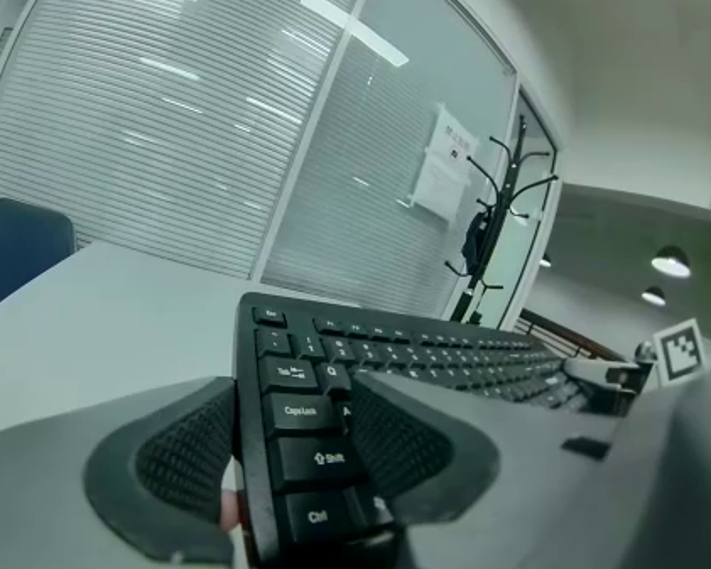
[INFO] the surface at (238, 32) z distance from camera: 48.5 centimeters.
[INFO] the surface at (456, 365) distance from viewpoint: 16.5 centimeters.
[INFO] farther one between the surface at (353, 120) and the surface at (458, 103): The surface at (458, 103).
